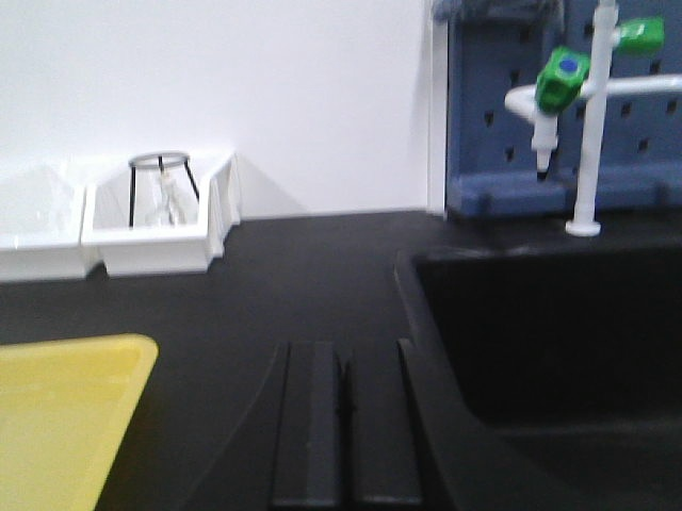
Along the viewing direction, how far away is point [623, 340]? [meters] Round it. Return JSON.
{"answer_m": 0.71}

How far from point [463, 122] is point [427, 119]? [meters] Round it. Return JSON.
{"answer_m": 0.06}

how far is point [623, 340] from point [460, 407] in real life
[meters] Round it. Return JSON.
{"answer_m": 0.73}

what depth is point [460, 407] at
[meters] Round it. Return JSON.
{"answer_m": 0.09}

